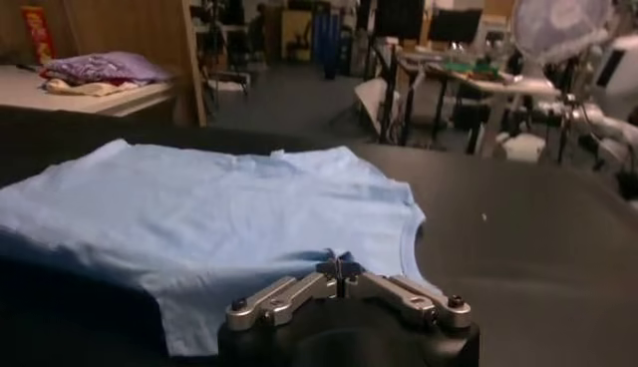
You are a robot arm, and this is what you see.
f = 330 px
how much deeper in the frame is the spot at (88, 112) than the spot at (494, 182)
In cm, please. 27.9 cm
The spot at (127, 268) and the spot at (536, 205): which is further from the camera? The spot at (536, 205)
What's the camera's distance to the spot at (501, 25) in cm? 478.7 cm
